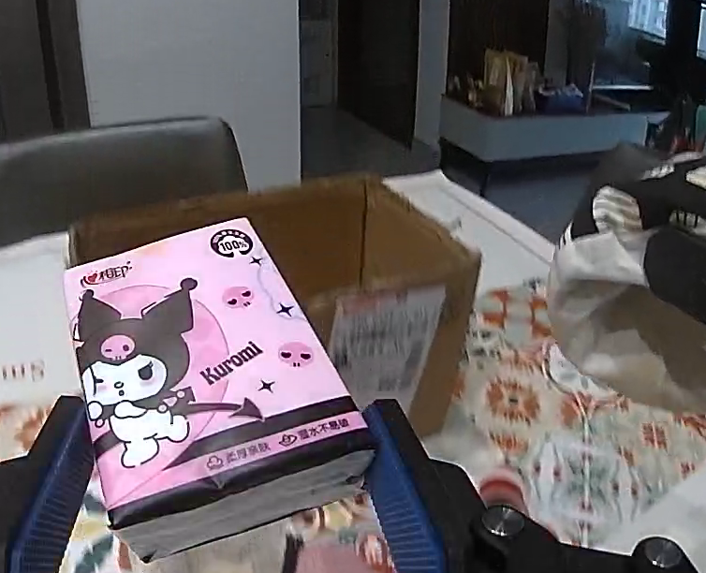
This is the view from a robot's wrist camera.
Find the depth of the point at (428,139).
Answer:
around 2.93 m
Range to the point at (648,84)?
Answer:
around 3.25 m
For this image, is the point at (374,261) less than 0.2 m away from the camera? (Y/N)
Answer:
N
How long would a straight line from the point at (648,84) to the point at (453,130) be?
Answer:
around 1.70 m
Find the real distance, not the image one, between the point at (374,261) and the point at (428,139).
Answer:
around 2.60 m
